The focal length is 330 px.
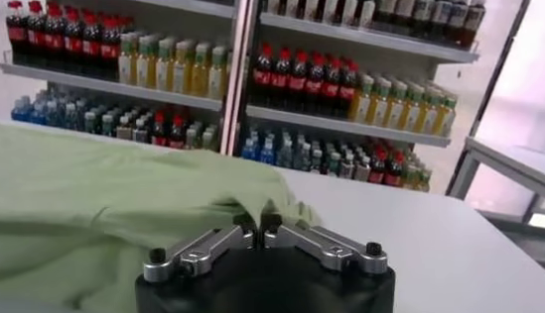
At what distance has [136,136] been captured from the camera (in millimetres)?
1382

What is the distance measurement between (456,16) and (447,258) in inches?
48.30

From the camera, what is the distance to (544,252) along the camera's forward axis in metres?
2.094

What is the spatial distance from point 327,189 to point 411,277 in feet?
0.673

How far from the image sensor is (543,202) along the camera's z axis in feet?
7.145

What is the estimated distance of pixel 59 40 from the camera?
1284mm

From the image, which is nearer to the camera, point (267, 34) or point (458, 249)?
point (458, 249)

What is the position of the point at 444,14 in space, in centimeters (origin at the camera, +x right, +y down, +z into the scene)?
(66.5, -55.1, 130.2)

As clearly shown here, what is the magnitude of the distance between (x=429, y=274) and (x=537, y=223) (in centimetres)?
254.0

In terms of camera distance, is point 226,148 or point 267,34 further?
point 267,34

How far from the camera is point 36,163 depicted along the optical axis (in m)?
0.426

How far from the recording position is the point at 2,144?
1.514 ft

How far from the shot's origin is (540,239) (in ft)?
7.403

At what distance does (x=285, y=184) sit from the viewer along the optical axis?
0.506 m

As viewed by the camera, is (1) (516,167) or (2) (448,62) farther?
(2) (448,62)

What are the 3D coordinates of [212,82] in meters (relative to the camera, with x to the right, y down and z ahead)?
(-0.241, -0.297, 1.337)

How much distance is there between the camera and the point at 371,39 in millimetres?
1307

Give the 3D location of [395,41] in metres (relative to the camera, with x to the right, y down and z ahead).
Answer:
(0.482, -0.452, 1.313)

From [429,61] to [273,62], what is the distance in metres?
0.837

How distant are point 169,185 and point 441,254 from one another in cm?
35.7

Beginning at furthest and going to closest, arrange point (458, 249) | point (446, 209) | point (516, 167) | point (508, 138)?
point (508, 138) > point (516, 167) > point (446, 209) > point (458, 249)

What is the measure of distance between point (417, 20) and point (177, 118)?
3.452 ft

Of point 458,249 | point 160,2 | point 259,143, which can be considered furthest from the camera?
point 259,143
